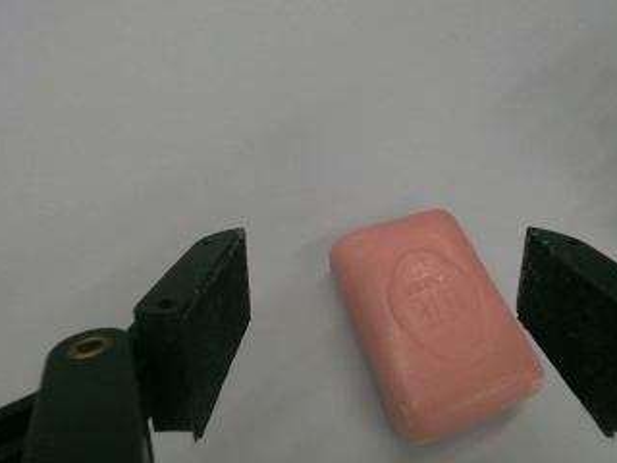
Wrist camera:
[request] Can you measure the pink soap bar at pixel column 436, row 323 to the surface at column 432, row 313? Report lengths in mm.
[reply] Best guess: 3 millimeters.
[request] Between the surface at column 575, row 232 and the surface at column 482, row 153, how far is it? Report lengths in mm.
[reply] Roughly 59 millimeters.
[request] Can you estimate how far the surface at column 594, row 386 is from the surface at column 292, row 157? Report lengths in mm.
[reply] They're about 165 millimeters apart.
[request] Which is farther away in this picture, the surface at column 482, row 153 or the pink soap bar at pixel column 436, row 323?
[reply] I think the surface at column 482, row 153.
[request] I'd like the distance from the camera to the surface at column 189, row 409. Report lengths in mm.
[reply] Maybe 72 millimeters.
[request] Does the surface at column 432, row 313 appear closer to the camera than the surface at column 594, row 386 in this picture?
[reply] No.
